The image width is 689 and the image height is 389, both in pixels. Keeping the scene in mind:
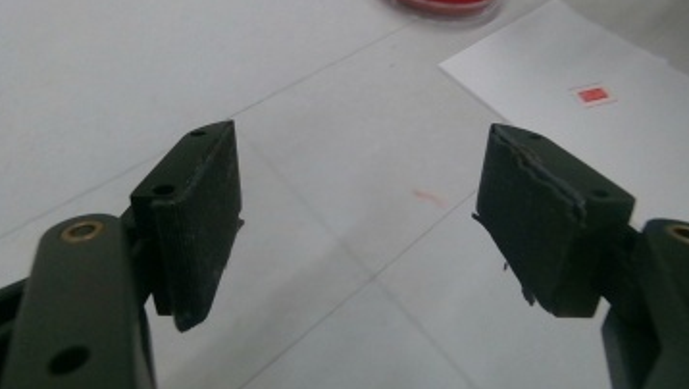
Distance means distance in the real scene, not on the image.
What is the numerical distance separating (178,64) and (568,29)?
0.698ft

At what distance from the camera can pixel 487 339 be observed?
140 millimetres

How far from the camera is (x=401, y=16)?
230mm

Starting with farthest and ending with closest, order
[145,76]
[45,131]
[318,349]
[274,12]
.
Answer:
[274,12] → [145,76] → [45,131] → [318,349]

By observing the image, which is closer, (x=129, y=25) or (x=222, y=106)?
(x=222, y=106)

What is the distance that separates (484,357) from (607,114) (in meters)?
0.139

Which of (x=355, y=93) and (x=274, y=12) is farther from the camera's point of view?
(x=274, y=12)

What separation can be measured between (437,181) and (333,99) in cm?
6.1

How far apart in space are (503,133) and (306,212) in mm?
84

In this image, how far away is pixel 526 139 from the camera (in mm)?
93

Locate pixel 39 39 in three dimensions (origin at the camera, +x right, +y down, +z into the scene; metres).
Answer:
(-0.145, -0.074, 0.193)

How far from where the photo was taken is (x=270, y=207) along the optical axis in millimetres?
159

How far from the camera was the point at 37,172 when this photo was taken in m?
0.156

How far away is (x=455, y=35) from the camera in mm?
225

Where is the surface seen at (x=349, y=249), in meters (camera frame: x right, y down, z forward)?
(0.002, 0.020, 0.153)

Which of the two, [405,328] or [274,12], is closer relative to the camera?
[405,328]

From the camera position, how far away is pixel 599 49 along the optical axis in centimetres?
23.2

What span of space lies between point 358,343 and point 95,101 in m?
0.150

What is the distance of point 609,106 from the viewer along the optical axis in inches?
8.15

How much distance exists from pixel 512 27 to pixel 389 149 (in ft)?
0.388

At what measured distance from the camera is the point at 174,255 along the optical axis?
0.241 ft

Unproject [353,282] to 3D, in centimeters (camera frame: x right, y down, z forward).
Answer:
(0.3, 3.1, 14.6)

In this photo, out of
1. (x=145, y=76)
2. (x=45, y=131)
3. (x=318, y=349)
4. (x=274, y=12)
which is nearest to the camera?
(x=318, y=349)
